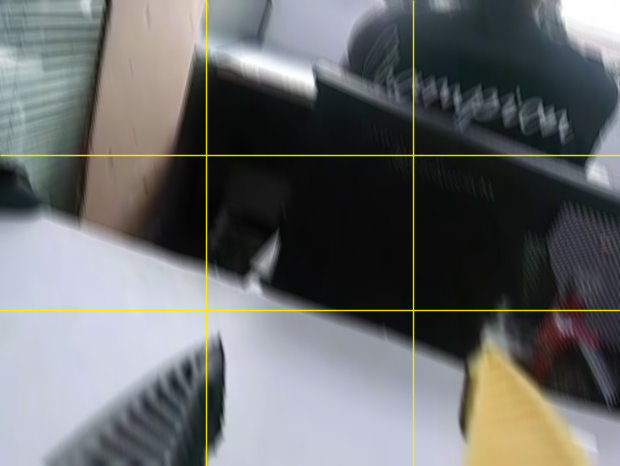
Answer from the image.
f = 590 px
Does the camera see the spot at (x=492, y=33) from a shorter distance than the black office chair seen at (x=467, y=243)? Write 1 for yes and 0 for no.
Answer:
0
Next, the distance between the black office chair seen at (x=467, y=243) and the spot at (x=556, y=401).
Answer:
Approx. 168 mm
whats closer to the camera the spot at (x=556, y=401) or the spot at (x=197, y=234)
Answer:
The spot at (x=556, y=401)
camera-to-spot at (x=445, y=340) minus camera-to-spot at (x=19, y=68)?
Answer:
Approx. -137 mm
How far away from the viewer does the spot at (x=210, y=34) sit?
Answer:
Approx. 1531 mm
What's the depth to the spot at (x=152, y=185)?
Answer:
Approx. 1400 mm
